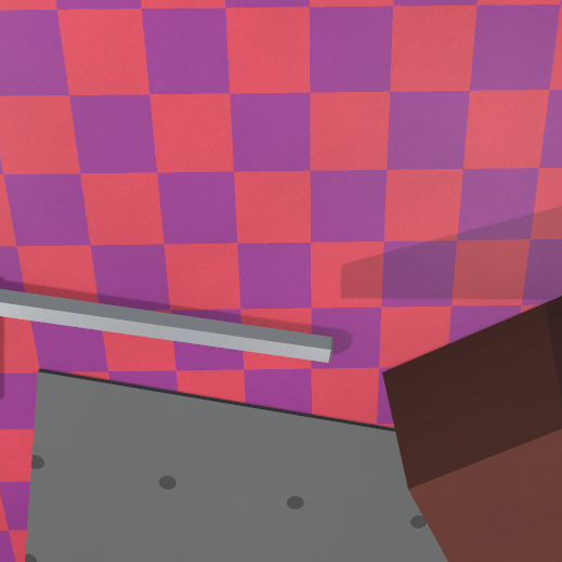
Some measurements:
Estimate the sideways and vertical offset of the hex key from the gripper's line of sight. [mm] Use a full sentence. The gripper is lined up with the hex key once it moves 41 millimeters to the left and 1 millimeter up.
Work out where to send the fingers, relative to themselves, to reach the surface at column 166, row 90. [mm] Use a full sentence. To bring the fingertips to the surface at column 166, row 90, the gripper must move 25 millimeters to the left, 47 millimeters up and 62 millimeters forward.
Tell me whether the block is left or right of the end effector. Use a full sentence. The lateral correction needed for the block is to the right.
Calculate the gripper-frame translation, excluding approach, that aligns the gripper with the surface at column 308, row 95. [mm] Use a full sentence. The lateral and vertical move bringing the gripper in line with the surface at column 308, row 95 is 2 millimeters to the right and 46 millimeters up.
